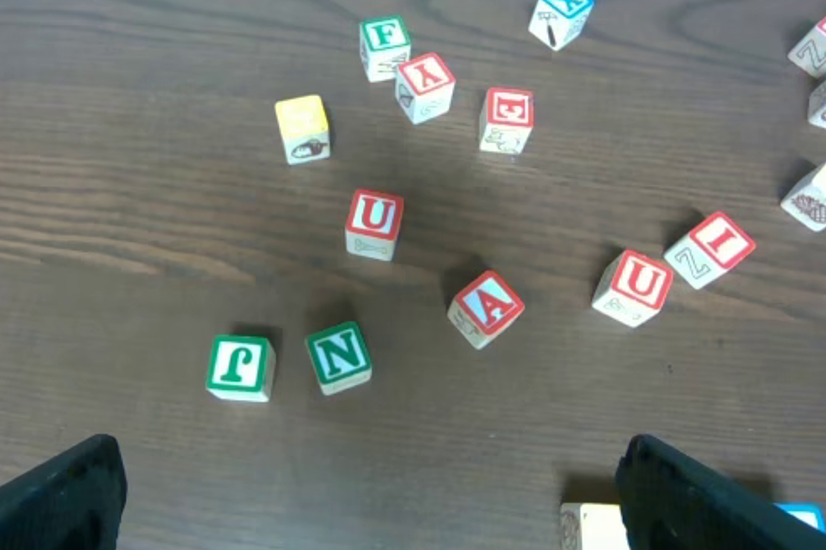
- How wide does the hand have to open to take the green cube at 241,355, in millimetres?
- 34mm
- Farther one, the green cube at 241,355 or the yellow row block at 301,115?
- The yellow row block
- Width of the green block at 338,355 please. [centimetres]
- 3.0cm
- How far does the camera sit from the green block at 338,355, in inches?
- 11.6in
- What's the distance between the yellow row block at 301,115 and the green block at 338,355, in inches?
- 6.3in
